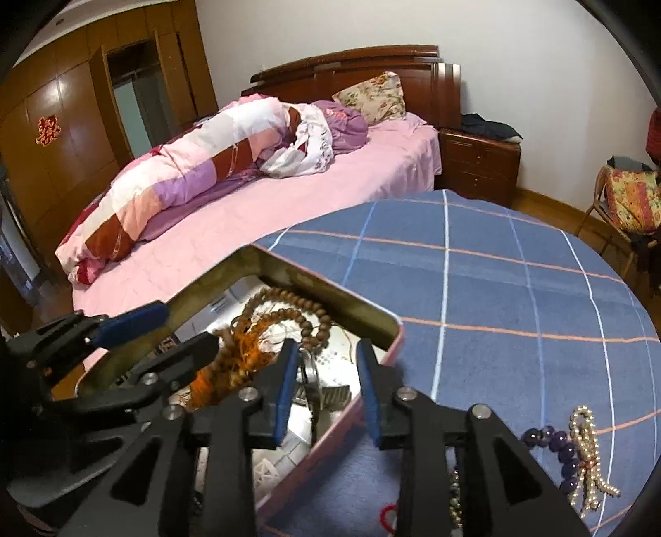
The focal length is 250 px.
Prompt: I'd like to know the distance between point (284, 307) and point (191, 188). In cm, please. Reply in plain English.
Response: The vector from point (284, 307) to point (191, 188) has a length of 74.5 cm.

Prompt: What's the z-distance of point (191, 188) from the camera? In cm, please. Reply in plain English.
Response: The scene depth at point (191, 188) is 73.0 cm.

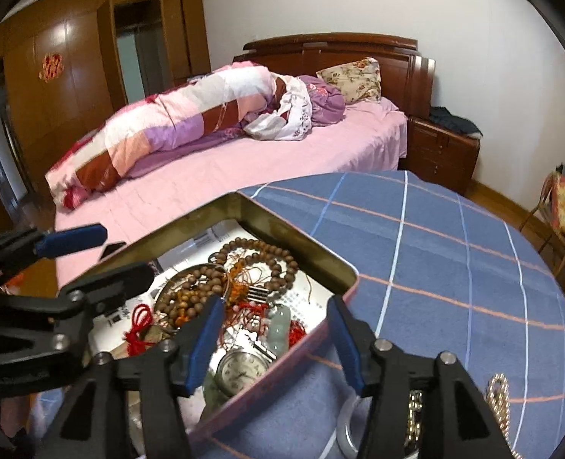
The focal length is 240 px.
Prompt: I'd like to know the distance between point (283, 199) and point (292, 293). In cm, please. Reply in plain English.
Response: The vector from point (283, 199) to point (292, 293) has a length of 13.8 cm.

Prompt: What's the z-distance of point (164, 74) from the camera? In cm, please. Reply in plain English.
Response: The scene depth at point (164, 74) is 209.7 cm.

